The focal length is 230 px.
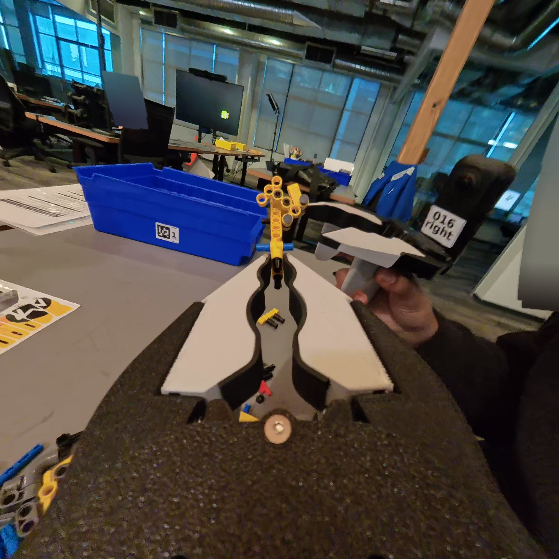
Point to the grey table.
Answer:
(127, 290)

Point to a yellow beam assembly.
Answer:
(279, 211)

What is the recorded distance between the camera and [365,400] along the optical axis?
62mm

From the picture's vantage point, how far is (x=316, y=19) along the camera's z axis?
3801 mm

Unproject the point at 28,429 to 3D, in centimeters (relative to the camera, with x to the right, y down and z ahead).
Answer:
(-17.1, 10.3, 16.0)

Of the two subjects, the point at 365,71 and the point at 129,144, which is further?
the point at 365,71

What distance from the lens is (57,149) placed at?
3322 millimetres

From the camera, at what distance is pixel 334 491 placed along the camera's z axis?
4.3 centimetres

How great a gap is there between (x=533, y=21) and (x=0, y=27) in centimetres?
877.7

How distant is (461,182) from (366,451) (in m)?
0.252

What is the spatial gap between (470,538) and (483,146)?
687.3cm

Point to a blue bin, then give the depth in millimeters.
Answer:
(169, 205), 375 millimeters

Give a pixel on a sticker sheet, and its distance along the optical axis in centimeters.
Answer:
(24,314), 23.6 centimeters

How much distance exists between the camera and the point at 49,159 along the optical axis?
3231 mm

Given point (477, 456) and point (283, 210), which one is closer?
point (477, 456)

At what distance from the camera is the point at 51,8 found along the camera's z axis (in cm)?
486.9

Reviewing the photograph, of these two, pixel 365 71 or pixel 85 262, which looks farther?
pixel 365 71

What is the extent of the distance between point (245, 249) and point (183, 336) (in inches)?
13.18

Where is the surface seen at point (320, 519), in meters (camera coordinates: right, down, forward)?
(0.007, 0.041, 0.040)

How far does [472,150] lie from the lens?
486.6 cm

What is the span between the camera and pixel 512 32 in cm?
255.4
